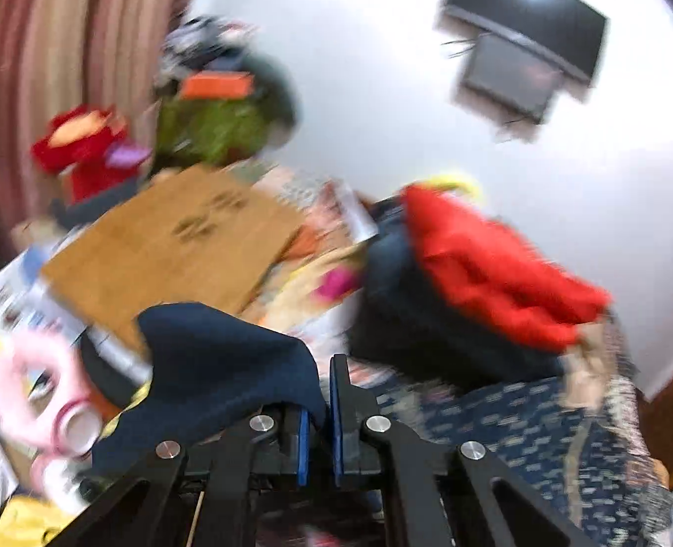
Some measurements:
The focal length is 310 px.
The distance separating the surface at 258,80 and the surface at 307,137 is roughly 16.6 in.
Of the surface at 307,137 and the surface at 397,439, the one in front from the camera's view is the surface at 397,439.
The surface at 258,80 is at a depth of 42.4 in.
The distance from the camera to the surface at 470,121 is 44.2 in.
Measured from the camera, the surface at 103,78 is 31.2 in away.
